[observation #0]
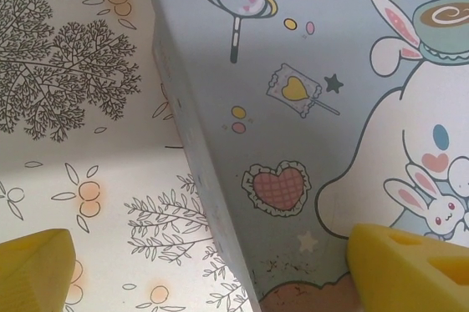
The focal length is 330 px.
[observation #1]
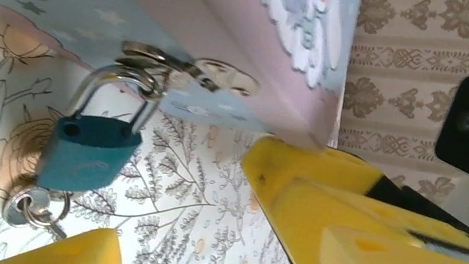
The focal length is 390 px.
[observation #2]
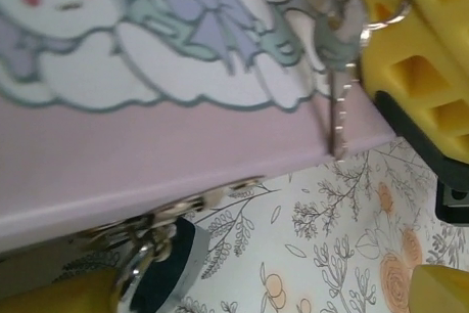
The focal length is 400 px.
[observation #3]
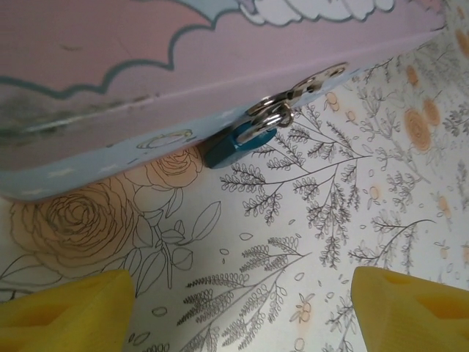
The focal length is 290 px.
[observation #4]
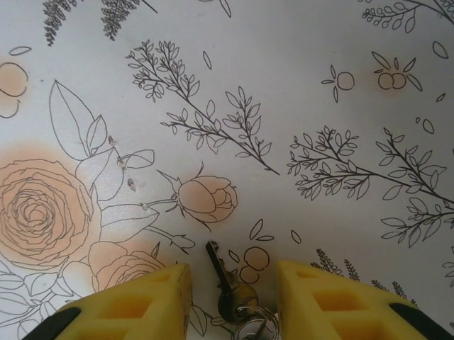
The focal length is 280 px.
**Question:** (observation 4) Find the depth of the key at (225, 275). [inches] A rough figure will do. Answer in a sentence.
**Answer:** The camera is separated from the key at (225, 275) by 4 inches.

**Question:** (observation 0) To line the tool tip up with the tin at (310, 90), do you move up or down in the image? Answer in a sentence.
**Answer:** In the gripper's camera frame, the direction toward the tin at (310, 90) is up.

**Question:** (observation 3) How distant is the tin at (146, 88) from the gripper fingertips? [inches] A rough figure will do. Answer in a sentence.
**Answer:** The gap between the jaw tips and the tin at (146, 88) is about 3 inches.

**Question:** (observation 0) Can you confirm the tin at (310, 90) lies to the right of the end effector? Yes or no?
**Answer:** Yes

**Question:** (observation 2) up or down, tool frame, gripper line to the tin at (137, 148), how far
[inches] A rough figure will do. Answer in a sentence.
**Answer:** The TCP, moving up or down in the tool frame to center on the tin at (137, 148), needs to go 2 inches up.

